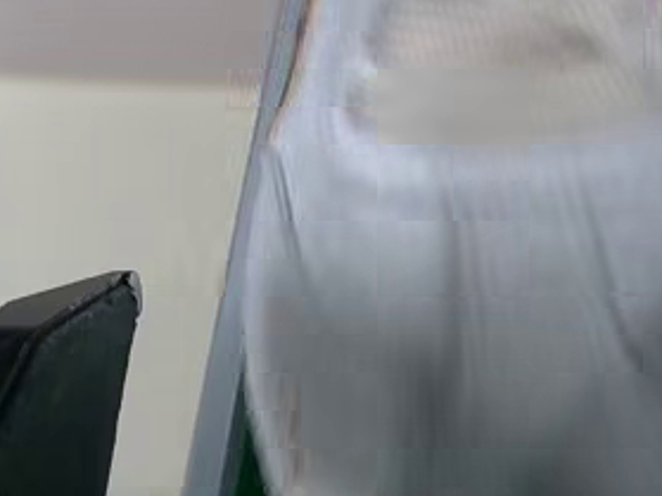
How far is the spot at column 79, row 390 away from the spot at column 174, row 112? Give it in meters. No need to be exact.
0.18m

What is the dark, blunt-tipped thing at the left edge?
It looks like a finger of the gripper.

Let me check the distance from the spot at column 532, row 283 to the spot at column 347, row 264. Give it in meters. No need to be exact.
0.02m

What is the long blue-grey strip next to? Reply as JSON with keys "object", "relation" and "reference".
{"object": "long blue-grey strip", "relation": "next to", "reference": "blurry whitish-grey material"}

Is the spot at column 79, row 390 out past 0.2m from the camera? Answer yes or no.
no

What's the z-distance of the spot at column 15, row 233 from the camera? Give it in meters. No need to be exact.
0.24m

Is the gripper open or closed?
Can't tell; only one finger shows

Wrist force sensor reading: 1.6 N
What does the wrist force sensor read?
1.6 N

